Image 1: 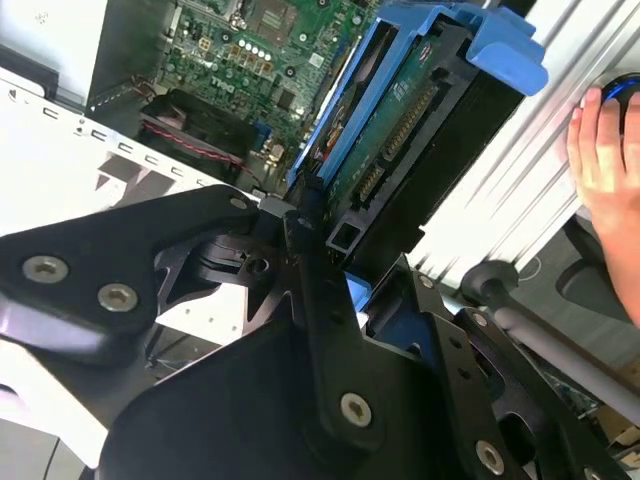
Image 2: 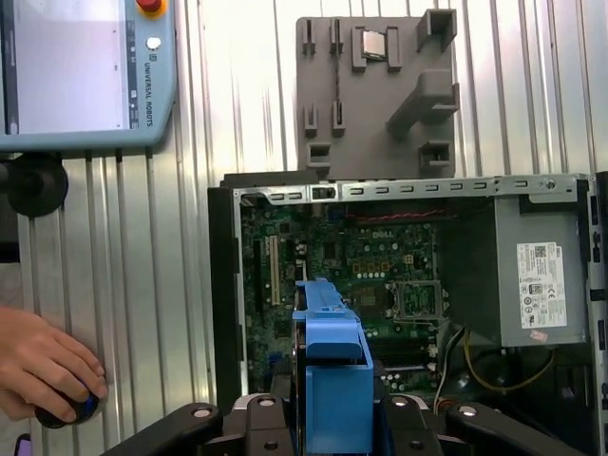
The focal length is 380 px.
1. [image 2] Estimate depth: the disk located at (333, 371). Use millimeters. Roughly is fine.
about 120 millimetres
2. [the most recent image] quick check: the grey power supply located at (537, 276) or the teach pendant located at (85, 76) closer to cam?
the grey power supply
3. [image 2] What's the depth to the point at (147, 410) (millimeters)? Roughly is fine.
about 488 millimetres
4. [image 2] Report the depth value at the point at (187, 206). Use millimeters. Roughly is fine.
about 498 millimetres
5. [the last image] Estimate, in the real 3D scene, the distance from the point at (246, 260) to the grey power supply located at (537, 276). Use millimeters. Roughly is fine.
about 315 millimetres
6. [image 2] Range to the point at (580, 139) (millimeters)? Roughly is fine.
about 512 millimetres
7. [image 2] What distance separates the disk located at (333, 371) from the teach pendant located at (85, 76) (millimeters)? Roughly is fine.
about 507 millimetres
